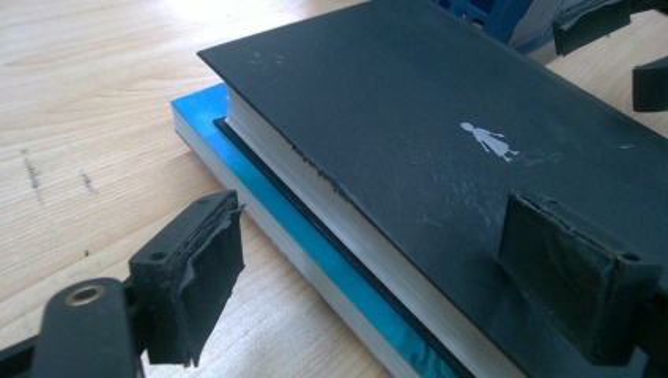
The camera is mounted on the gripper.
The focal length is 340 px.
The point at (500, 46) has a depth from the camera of 18.5 cm.
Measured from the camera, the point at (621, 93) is 30.9 cm away.
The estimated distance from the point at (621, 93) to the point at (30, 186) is 44.7 cm.
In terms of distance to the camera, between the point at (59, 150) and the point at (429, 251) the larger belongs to the point at (59, 150).
